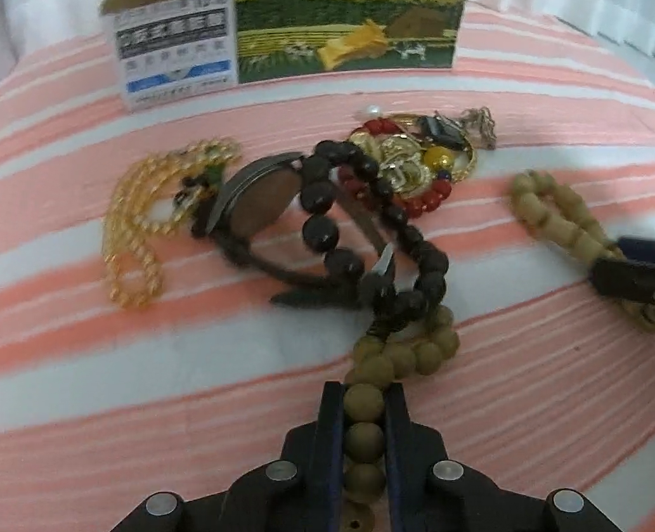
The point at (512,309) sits 150 mm from the camera.
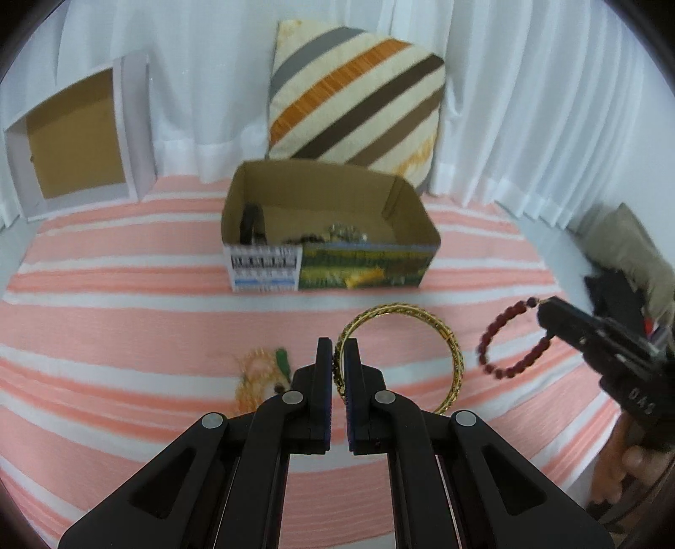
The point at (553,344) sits 358 mm from the camera.
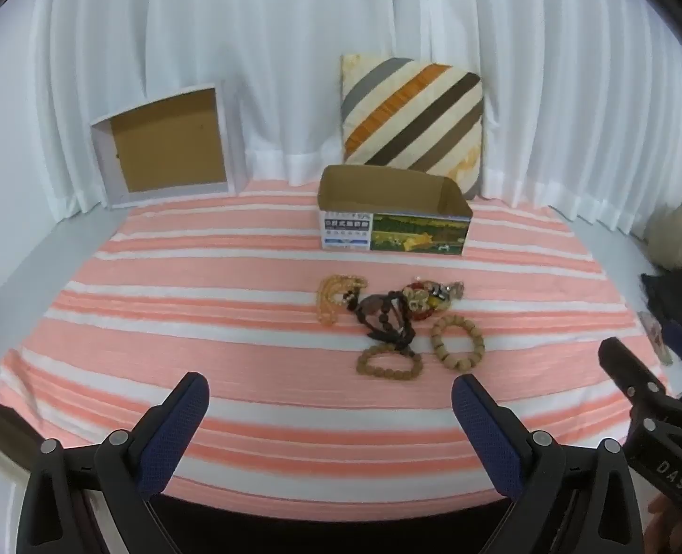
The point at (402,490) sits 225 mm from the camera.
